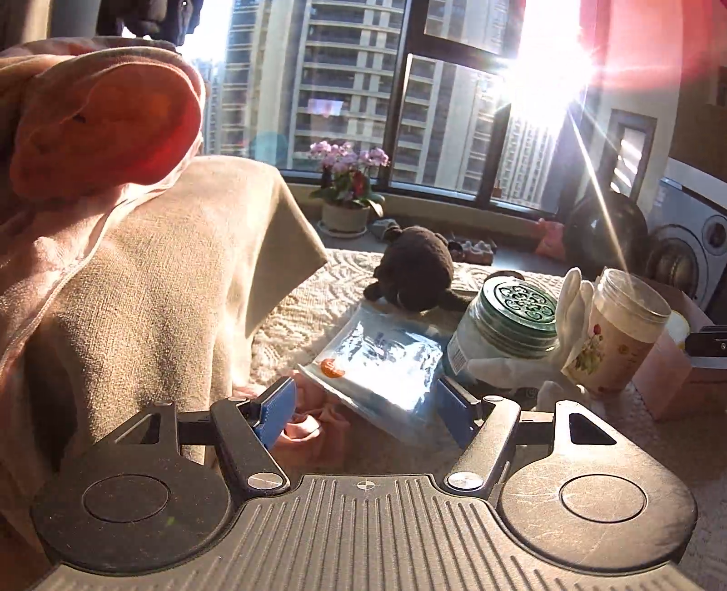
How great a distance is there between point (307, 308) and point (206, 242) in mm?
172

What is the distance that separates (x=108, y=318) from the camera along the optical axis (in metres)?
0.083

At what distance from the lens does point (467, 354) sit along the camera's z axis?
22.0cm

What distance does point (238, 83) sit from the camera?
1.732 metres

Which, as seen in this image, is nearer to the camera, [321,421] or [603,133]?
[321,421]

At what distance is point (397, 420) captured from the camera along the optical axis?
0.619 feet

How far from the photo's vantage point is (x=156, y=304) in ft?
0.339

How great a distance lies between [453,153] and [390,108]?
19.60 inches

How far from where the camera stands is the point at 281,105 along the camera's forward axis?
183.7 cm

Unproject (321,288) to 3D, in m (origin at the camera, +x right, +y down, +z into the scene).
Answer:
(-0.044, -0.011, 0.347)

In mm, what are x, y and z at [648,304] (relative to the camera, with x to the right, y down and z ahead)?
(244, 5, 215)

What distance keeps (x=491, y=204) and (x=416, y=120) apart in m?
0.747

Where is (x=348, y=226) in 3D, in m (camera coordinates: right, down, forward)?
(-0.084, -0.385, 1.769)

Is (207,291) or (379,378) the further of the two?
(379,378)

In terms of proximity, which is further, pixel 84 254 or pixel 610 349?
pixel 610 349

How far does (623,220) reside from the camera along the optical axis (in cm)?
130.7

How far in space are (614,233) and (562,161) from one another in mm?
930

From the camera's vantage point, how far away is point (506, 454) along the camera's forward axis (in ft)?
0.233

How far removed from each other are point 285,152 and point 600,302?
2112 mm

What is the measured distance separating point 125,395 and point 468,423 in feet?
0.349

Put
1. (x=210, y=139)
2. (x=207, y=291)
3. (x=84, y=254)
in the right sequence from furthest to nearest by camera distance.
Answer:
(x=210, y=139), (x=207, y=291), (x=84, y=254)

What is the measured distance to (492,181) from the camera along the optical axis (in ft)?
6.638

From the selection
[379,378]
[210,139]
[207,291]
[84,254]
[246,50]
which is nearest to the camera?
[84,254]
